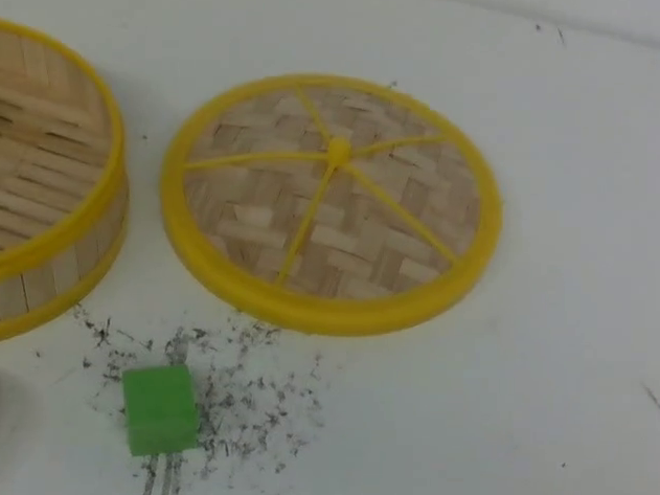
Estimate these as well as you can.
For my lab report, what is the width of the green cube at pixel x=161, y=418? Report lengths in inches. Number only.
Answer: 1.4
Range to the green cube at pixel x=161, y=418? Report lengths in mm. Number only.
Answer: 481
